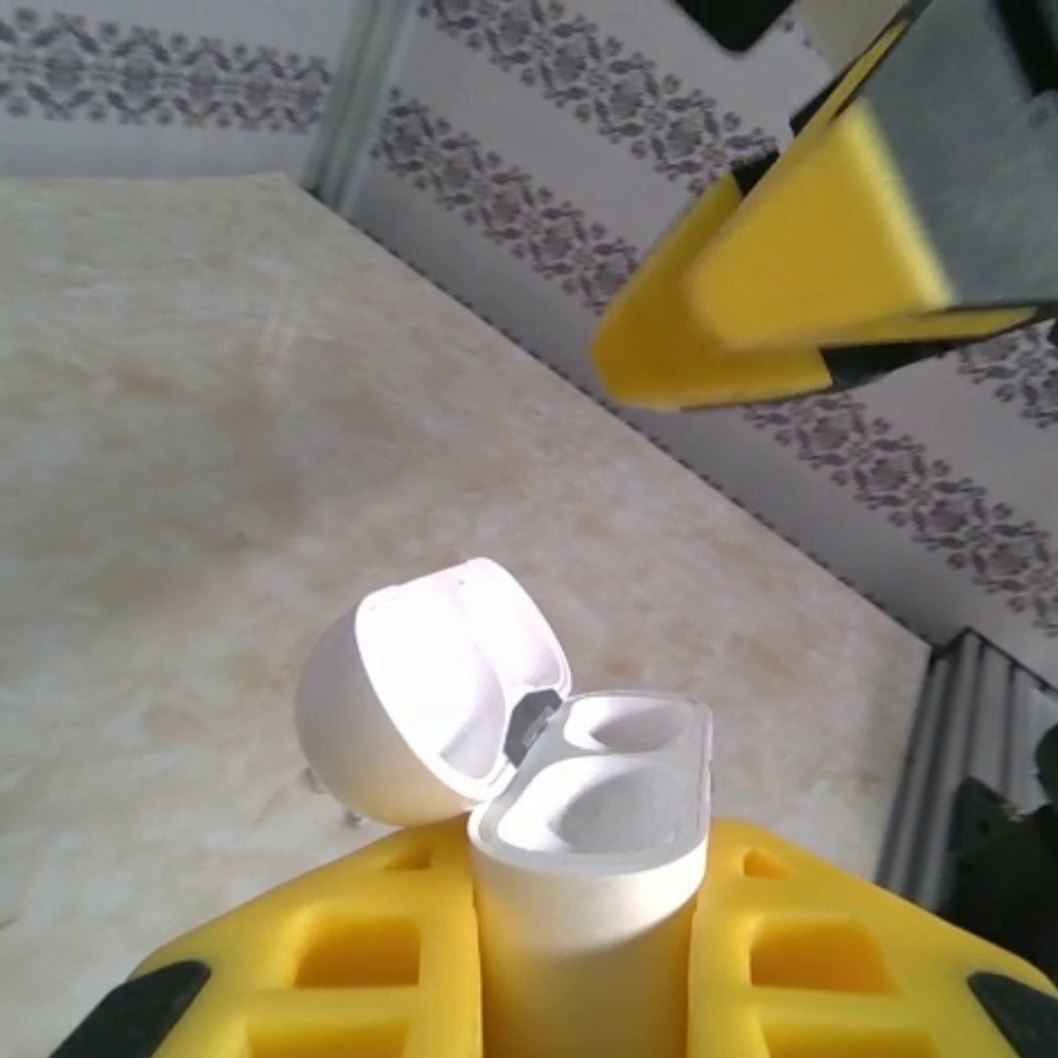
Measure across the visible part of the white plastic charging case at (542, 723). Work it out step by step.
Real size ~ 3.9 cm
Opposite edges: (312, 653), (709, 774)
Size in pixels = sqrt((709 - 312)**2 + (774 - 653)**2) = 415 px
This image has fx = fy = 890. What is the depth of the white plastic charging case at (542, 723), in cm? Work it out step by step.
Distance from the camera = focal length * real size / size in pixels = 890 * 3.9 / 415 = 8.4 cm
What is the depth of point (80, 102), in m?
0.620
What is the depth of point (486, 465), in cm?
60.2
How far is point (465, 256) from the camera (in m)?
0.847
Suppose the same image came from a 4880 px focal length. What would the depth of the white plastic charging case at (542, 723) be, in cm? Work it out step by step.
Distance from the camera = focal length * real size / size in pixels = 4880 * 3.9 / 415 = 45.9 cm
